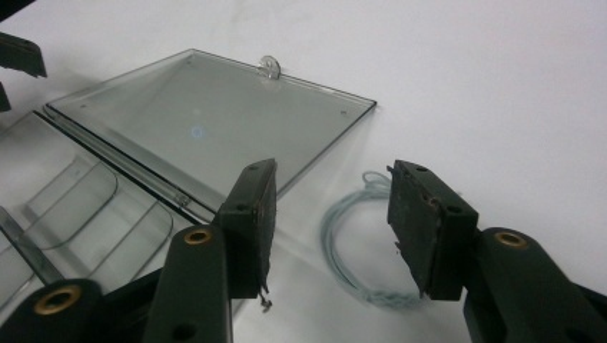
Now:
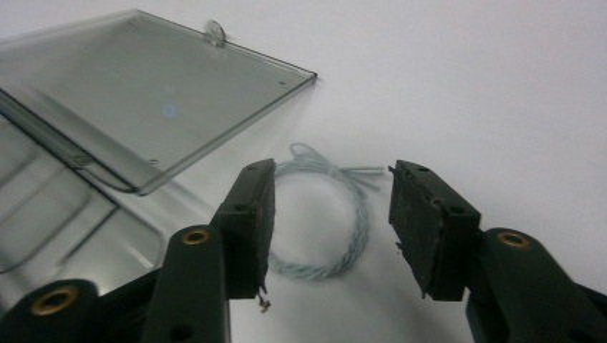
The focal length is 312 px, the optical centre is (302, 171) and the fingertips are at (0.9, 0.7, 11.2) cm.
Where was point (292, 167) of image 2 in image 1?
[366, 195]
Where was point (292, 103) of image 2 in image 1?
[356, 132]
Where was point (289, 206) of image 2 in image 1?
[368, 233]
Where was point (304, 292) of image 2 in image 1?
[393, 320]
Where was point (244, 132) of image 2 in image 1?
[318, 164]
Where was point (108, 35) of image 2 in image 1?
[168, 74]
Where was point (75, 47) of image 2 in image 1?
[140, 88]
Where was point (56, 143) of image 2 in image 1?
[155, 184]
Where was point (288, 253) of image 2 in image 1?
[372, 281]
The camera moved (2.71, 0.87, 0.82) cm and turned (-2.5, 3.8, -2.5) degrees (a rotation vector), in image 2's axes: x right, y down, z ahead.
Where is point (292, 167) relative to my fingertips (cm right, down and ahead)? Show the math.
Same point in image 1: (366, 195)
Lens distortion: small
Without the rotation = (366, 195) rotated by (2.5, -3.8, 2.5) degrees = (344, 183)
Disparity in x = 344 - 292 = 52 px
Pixels from centre = 344 - 302 = 42 px
Depth = (focal length * move right - pixels from centre * move ahead) / disparity = (312 * 2.71 - 42 * 0.82) / 52 = (845.52 - 34.44) / 52 = 811.08 / 52 = 15.6 cm
Right of the camera = (x - centre x) * depth / focal length = (292 - 302) * 15.6 / 312 = -0.5 cm
Down from the camera = (y - centre y) * depth / focal length = (167 - 171) * 15.6 / 312 = -0.2 cm
Offset = (right, down, depth) - fingertips = (-0.5, -0.2, 15.6) - (0.9, 0.7, 11.2) = (-1.4, -0.9, 4.4) cm
Between the fingers? no
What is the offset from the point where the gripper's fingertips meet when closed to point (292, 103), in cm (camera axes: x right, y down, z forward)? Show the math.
Same point in image 1: (356, 132)
Lens distortion: small
Without the rotation = (356, 132) rotated by (2.5, -3.8, 2.5) degrees = (337, 120)
Disparity in x = 337 - 292 = 45 px
Pixels from centre = 337 - 302 = 35 px
Depth = (focal length * move right - pixels from centre * move ahead) / disparity = (312 * 2.71 - 35 * 0.82) / 45 = (845.52 - 28.7) / 45 = 816.82 / 45 = 18.2 cm
Right of the camera = (x - centre x) * depth / focal length = (292 - 302) * 18.2 / 312 = -0.6 cm
Down from the camera = (y - centre y) * depth / focal length = (103 - 171) * 18.2 / 312 = -4.0 cm
Offset = (right, down, depth) - fingertips = (-0.6, -4.0, 18.2) - (0.9, 0.7, 11.2) = (-1.5, -4.7, 7.0) cm
Between the fingers? no
